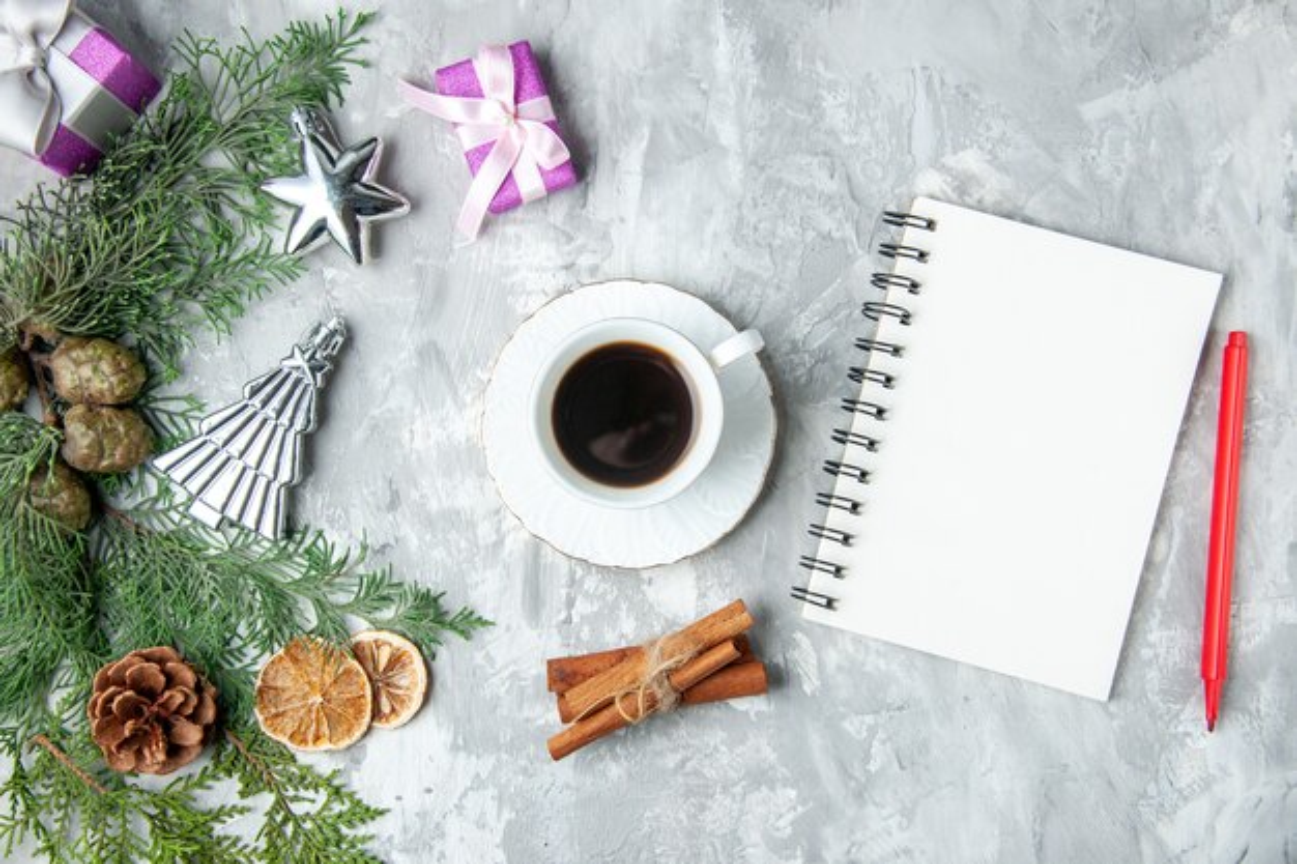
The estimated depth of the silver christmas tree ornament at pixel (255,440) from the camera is 0.76 meters.
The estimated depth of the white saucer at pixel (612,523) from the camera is 0.75 meters.
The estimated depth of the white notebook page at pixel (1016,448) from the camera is 0.76 meters.
